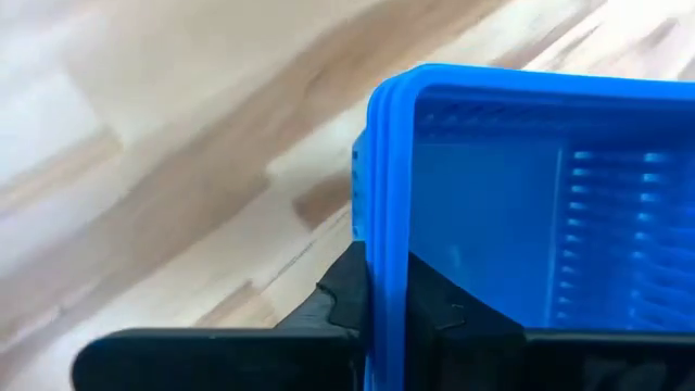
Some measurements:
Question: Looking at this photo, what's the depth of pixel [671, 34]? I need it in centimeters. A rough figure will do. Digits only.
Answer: 31

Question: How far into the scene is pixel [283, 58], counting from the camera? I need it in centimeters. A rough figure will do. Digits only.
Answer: 20

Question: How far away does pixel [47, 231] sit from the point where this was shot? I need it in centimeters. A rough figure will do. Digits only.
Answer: 16

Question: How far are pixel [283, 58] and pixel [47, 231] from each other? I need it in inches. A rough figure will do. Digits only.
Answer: 6

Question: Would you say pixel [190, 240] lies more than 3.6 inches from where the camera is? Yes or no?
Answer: yes

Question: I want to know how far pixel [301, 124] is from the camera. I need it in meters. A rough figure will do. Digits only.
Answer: 0.20

